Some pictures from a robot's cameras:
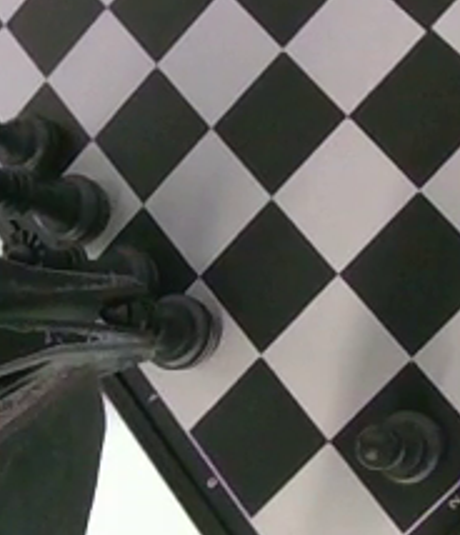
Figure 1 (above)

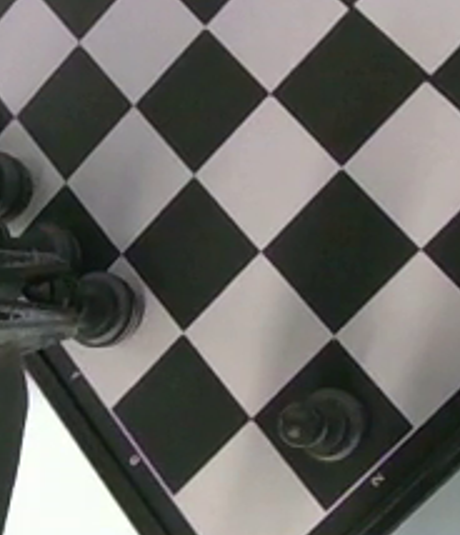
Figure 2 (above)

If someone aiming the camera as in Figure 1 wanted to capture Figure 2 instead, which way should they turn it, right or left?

Right

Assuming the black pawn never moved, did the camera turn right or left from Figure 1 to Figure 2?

Right

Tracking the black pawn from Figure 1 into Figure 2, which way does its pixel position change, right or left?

Left

